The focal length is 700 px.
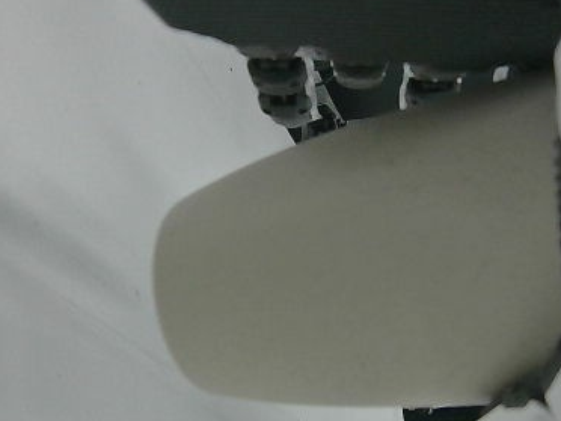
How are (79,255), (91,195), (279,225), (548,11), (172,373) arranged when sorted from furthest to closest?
(172,373) > (91,195) > (79,255) > (279,225) > (548,11)

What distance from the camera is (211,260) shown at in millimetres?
143

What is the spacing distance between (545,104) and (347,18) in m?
0.039

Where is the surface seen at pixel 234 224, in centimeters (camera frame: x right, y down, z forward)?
(-0.9, 0.3, 14.2)

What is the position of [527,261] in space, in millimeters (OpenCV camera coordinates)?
(39, 8, 106)

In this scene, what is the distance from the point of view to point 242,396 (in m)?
0.152

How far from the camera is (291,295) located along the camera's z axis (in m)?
0.130

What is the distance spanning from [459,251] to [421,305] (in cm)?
1.2

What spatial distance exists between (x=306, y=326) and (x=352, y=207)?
0.024m

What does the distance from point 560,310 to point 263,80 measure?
91 mm

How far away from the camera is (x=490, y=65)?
0.096m

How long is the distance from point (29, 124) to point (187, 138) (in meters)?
0.202

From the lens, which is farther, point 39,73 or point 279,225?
point 39,73

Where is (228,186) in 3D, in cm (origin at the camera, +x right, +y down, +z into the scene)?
(-1.1, -0.5, 15.3)

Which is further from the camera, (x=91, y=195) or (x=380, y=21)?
(x=91, y=195)

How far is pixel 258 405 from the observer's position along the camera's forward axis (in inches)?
22.98

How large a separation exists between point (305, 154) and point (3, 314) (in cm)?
23.0

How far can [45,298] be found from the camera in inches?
13.95

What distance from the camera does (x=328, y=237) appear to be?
0.125 m

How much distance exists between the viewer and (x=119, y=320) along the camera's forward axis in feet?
1.354

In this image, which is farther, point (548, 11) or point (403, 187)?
point (403, 187)

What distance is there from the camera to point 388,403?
130 mm

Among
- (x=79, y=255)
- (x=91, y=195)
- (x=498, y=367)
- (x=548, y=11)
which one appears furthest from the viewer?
(x=91, y=195)
